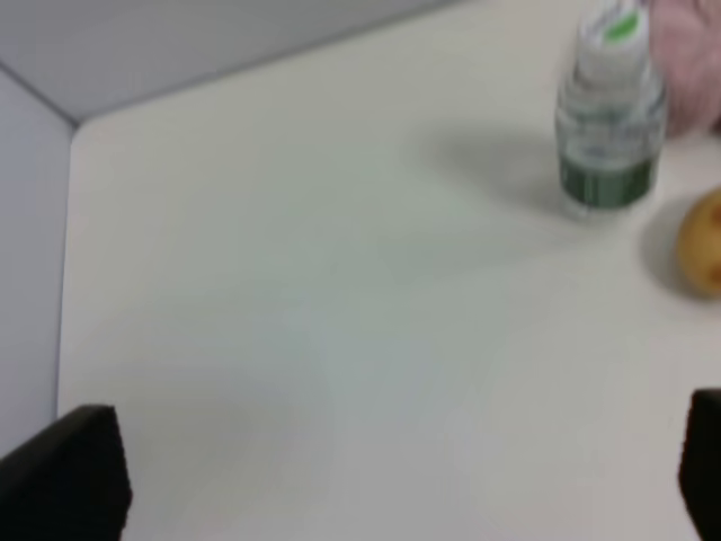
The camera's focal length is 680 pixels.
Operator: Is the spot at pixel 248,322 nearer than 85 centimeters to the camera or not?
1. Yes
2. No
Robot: 1
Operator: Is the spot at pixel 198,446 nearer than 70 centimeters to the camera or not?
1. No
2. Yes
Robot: 2
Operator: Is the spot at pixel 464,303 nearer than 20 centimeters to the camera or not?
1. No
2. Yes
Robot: 1
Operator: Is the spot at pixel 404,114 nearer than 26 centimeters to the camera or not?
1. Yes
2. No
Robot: 2
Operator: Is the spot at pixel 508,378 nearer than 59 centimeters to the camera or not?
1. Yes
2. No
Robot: 1
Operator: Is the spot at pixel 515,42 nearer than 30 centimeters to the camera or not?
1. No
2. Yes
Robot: 1
